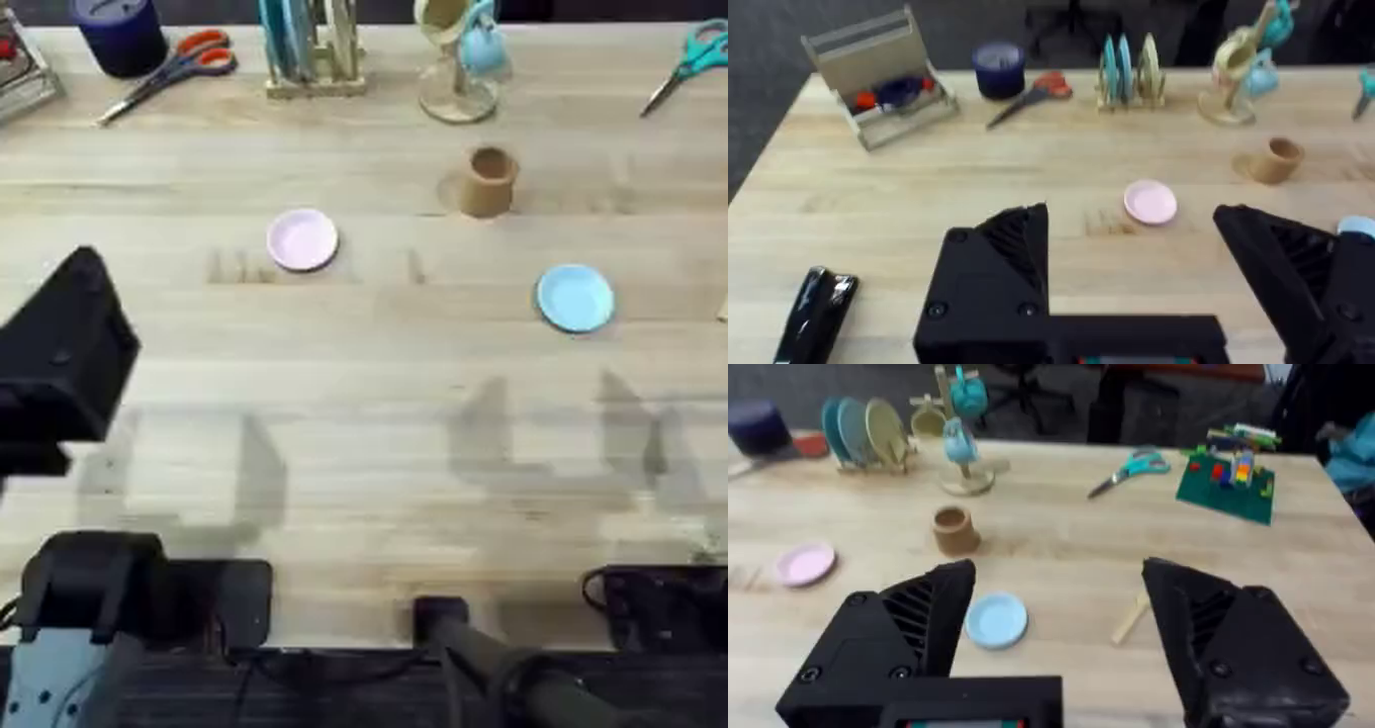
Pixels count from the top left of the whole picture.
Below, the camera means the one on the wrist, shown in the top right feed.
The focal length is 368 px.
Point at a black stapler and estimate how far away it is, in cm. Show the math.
Pixel: (815, 313)
Opposite edges: (791, 310), (839, 329)
Size in the image = sqrt((839 - 791)^2 + (329 - 310)^2) = 52 px
True size: about 6.2 cm
Distance = focal length * true size / size in the image = 368 * 6.2 / 52 = 43.9 cm
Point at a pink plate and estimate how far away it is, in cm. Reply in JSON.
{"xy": [1150, 202], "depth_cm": 56.2}
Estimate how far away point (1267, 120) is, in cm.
68.1
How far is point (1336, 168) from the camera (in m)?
0.61
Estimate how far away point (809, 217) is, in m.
0.56
